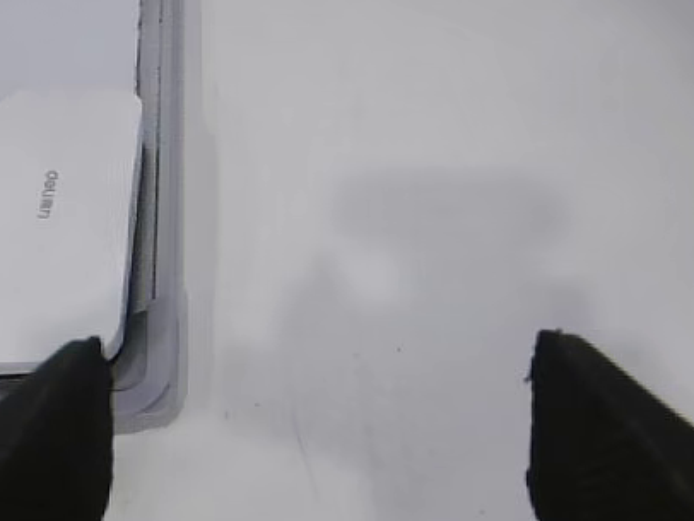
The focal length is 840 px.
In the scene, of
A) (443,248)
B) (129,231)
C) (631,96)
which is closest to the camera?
(129,231)

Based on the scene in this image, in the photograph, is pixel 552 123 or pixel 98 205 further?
pixel 552 123

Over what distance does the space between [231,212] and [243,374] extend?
0.07 m

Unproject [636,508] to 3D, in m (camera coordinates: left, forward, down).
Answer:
(-0.030, 0.089, 0.025)

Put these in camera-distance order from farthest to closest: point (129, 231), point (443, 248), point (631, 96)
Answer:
point (631, 96)
point (443, 248)
point (129, 231)

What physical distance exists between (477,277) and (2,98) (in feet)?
0.75

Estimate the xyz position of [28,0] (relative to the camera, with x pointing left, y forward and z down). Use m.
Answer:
(0.159, 0.411, -0.130)

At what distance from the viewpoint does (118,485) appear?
0.29 metres

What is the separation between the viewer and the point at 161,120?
1.218 ft

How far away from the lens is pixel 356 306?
1.098 feet

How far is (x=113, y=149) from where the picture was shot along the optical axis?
0.33 m

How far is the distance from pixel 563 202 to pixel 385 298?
3.71 inches

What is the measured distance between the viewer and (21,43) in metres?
0.39

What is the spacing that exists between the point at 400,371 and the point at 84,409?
0.22 metres

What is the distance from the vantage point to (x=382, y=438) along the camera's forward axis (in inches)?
12.09

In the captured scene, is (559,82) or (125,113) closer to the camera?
(125,113)

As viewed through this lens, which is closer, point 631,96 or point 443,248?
point 443,248

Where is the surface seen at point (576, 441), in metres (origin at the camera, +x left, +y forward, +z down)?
(-0.028, 0.104, 0.022)

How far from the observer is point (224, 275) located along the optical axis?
13.31 inches

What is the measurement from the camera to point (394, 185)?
36.9cm

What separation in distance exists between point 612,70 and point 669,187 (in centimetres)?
7.3

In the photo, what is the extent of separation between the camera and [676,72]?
0.42 m

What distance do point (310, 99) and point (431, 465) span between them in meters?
0.18
